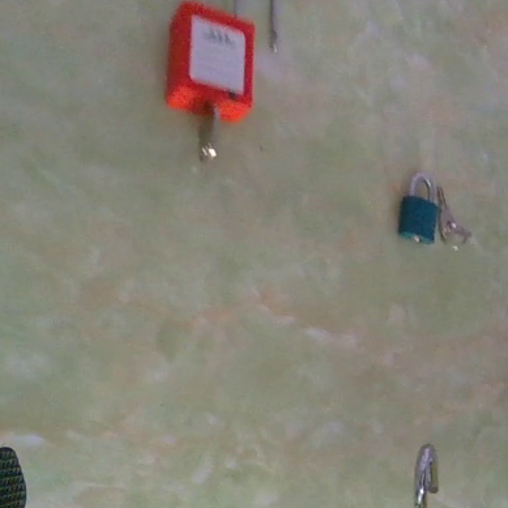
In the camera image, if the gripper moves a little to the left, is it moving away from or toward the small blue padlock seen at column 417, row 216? away from
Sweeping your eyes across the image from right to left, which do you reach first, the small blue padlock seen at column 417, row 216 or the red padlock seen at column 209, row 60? the small blue padlock
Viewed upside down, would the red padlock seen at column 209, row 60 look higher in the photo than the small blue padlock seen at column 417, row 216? no
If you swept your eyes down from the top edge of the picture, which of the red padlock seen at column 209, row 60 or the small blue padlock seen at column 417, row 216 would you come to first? the red padlock
